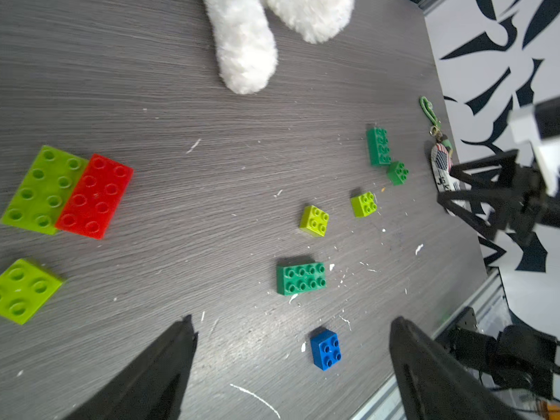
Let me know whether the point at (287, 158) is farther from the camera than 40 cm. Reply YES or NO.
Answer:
NO.
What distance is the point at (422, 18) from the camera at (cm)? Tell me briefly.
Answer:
From the viewpoint of this photo, the point at (422, 18) is 62.7 cm away.
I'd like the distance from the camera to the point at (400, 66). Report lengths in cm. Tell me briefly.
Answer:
The depth of the point at (400, 66) is 52.8 cm.
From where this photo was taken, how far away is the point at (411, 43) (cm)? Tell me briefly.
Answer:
The distance from the camera to the point at (411, 43) is 56.9 cm.
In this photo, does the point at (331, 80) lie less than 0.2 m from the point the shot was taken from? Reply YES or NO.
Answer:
NO.
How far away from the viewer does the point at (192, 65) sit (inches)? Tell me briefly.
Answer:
From the lens, the point at (192, 65) is about 10.9 in away.
